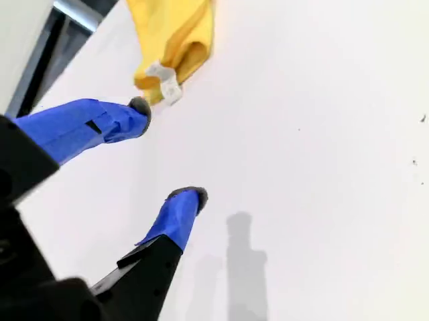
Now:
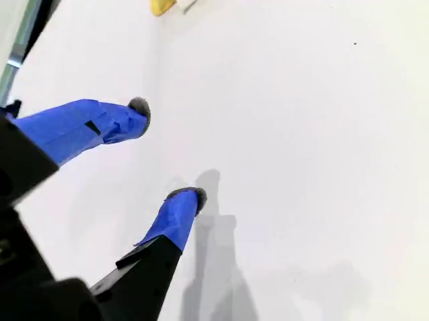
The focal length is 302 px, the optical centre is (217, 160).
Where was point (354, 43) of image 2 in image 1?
[298, 130]
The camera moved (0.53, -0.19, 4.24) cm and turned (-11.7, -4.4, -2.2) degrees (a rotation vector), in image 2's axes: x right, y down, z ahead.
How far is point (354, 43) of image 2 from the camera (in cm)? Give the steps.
Match in image 1: (298, 130)
Lens distortion: small
With the camera's turn undone = (298, 130) rotated by (11.7, 4.4, 2.2) degrees = (330, 68)
Shift in y = 68 - 43 = 25 px
Pixels from centre = 68 - 160 = -92 px
Depth = (focal length * move down - pixels from centre * move ahead) / shift = (302 * (-0.19) - (-92) * 4.24) / 25 = (-57.38 - (-390.08)) / 25 = 332.7 / 25 = 13.3 cm
